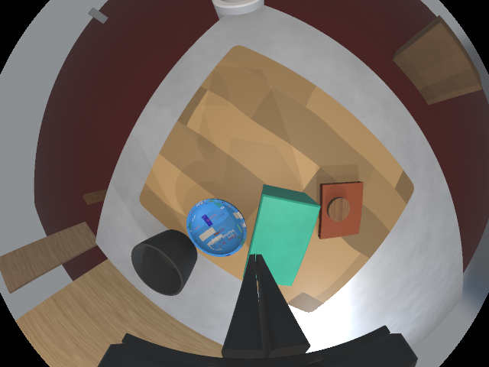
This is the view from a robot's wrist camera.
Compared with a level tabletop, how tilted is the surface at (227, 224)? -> 0 deg
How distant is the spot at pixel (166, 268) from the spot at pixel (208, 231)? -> 4.2 inches
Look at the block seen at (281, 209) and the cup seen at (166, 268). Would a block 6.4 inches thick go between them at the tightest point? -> No
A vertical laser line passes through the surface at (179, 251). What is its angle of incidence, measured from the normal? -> 85 deg
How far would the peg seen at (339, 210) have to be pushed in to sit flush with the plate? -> 0.3 inches
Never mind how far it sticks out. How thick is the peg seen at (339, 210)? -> 1.2 inches
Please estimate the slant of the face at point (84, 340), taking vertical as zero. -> 0 deg
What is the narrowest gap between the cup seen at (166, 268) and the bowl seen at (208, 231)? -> 0.5 inches
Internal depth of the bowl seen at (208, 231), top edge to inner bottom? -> 0.7 inches
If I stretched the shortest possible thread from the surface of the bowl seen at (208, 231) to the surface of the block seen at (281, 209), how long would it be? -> 0.3 inches
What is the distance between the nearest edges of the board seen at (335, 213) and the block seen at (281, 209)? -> 0.8 inches
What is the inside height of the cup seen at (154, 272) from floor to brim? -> 2.3 inches
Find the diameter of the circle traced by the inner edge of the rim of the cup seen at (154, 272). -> 3.1 inches
